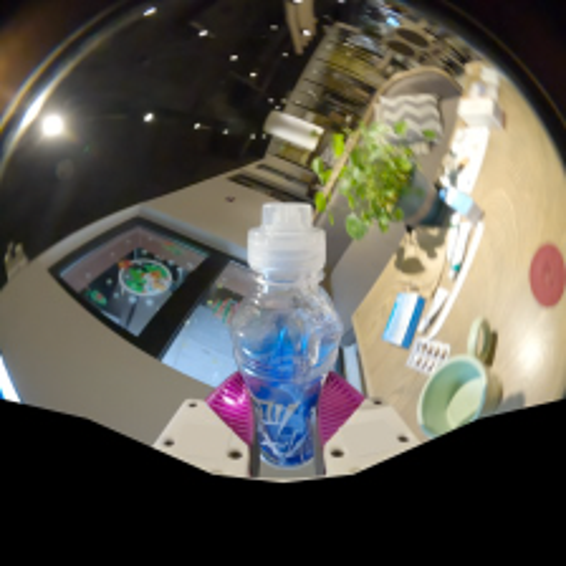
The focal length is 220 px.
range to the dark tray seen at (140, 274):
120.4cm
depth at the beige table seen at (114, 375):
57.8cm
Distance (the dark tray seen at (140, 274), the green plant seen at (375, 173)):
139.7cm
